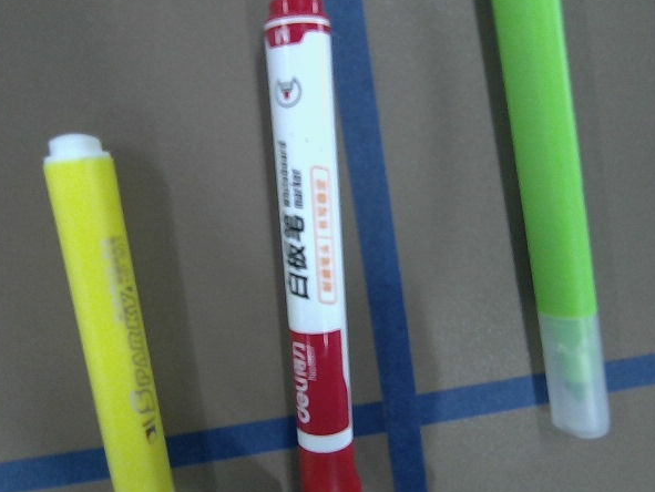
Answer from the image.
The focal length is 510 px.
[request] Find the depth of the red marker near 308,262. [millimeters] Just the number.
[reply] 127
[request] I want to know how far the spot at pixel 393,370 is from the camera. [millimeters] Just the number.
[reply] 150
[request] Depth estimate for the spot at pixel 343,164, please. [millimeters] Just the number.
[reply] 139
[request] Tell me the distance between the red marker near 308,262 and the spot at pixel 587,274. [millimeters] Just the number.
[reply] 74
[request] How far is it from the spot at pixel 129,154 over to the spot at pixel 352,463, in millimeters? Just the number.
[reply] 103
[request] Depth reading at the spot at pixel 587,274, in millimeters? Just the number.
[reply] 136
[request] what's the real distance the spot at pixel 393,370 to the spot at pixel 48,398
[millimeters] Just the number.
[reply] 98
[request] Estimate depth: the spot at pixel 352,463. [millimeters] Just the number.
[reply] 142
